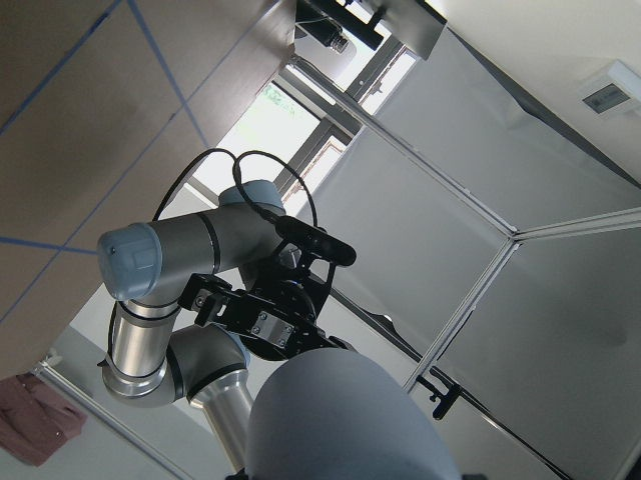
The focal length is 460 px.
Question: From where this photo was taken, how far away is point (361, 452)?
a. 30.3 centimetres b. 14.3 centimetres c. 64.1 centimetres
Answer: b. 14.3 centimetres

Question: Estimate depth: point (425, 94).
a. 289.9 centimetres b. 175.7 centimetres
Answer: a. 289.9 centimetres

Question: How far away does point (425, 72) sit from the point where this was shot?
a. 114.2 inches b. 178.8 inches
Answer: a. 114.2 inches

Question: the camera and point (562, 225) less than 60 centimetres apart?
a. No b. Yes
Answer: a. No

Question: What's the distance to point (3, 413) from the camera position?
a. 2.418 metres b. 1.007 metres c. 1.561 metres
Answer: a. 2.418 metres

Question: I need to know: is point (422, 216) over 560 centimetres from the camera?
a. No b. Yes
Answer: a. No

